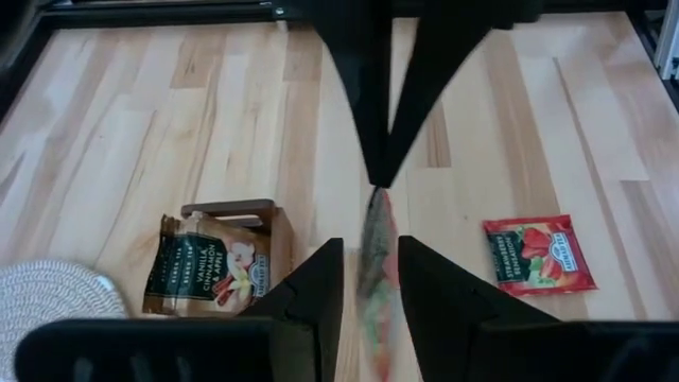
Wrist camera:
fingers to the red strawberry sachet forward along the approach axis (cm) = 14.5
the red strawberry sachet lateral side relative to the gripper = right
